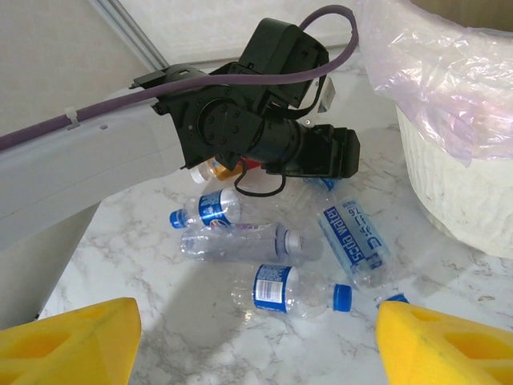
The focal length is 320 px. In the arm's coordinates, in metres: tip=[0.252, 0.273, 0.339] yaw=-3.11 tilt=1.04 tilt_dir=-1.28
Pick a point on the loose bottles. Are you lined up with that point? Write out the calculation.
Loose bottles: at (288, 289)
Going straight down, the gripper lands at: (378, 371)
Offset right in the picture ~ -0.080 m
Offset up in the picture ~ 0.085 m
Picture right, in the arm's axes = (cos(yaw), sin(yaw)) = (cos(-3.11), sin(-3.11)) = (-1.000, -0.032)
Picture up, in the arm's axes = (-sin(yaw), cos(yaw)) = (0.032, -1.000)
Move = offset right * picture right + offset up * picture up = -0.080 * (-1.000, -0.032) + 0.085 * (0.032, -1.000) = (0.083, -0.082) m
New position = tip + move = (0.252, 0.273) + (0.083, -0.082) = (0.335, 0.191) m
Length of the move = sqrt(0.083**2 + (-0.082)**2) = 0.117 m
Lined up (within 0.02 m)? 0.117 >= 0.02, so no
